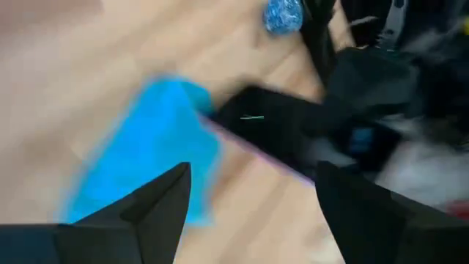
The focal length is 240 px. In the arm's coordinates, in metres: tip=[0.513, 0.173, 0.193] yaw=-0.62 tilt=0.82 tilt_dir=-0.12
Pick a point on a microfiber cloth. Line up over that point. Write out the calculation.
Microfiber cloth: pixel (162, 138)
Spot straight below the gripper: (121, 150)
Gap right in the picture ≈ 0.047 m
Gap up in the picture ≈ 0.012 m
Picture right, in the arm's axes = (cos(yaw), sin(yaw)) = (cos(-0.62), sin(-0.62)) = (0.814, -0.581)
Picture up, in the arm's axes = (-sin(yaw), cos(yaw)) = (0.581, 0.814)
Move = gap right * picture right + gap up * picture up = 0.047 * (0.814, -0.581) + 0.012 * (0.581, 0.814) = (0.045, -0.018) m
New position = tip + move = (0.513, 0.173) + (0.045, -0.018) = (0.558, 0.155) m
Length of the move = sqrt(0.045^2 + (-0.018)^2) = 0.048 m
Lined up already (within 0.02 m)? 0.048 >= 0.02, so no
